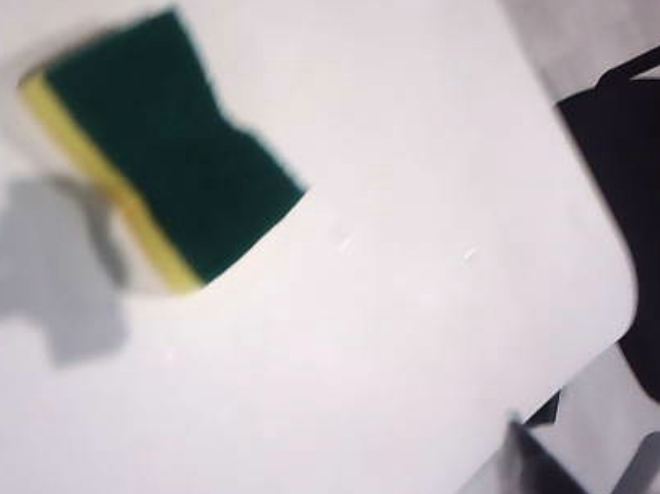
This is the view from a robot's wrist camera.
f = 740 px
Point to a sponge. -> x=168, y=153
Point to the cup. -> Not found
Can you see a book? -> No
